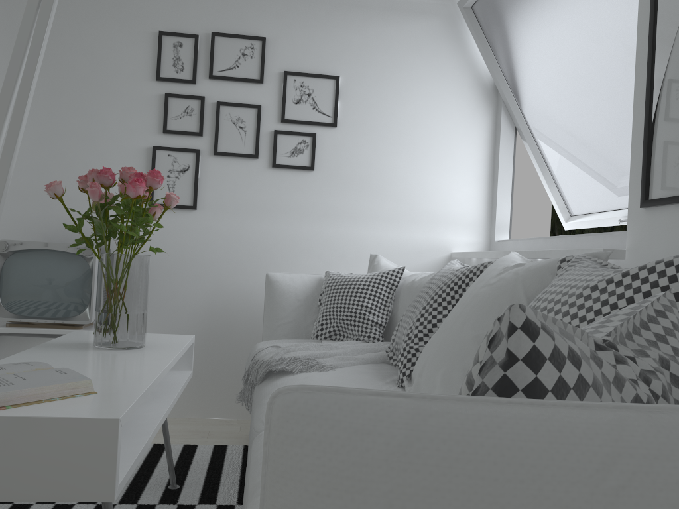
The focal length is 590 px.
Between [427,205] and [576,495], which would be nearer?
[576,495]

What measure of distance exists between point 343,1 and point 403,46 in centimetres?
39

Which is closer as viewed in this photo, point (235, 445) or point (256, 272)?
point (235, 445)

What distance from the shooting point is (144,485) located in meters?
2.09

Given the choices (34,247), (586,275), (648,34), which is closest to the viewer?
(586,275)

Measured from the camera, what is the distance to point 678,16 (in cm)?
156

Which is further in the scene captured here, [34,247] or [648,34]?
[34,247]

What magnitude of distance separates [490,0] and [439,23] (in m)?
0.36

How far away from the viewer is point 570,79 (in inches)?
101

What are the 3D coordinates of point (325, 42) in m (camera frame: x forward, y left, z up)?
(3.07, 0.07, 1.11)

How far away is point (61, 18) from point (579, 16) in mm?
2406

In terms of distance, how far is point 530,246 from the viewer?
106 inches

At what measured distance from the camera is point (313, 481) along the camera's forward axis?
307 millimetres

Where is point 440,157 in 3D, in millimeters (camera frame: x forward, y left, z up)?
(3150, -542, 520)

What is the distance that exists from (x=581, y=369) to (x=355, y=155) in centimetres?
274

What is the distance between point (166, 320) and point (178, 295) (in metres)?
0.14

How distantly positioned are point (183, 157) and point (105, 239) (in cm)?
119

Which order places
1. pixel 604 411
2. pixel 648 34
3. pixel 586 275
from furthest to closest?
1. pixel 648 34
2. pixel 586 275
3. pixel 604 411

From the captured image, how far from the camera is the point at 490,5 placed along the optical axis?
9.42 ft

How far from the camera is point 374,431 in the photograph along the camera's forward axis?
0.30 metres

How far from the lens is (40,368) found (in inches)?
54.5

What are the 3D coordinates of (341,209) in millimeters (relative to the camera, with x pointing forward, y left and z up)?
(3081, -12, 235)

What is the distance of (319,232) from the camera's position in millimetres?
3066
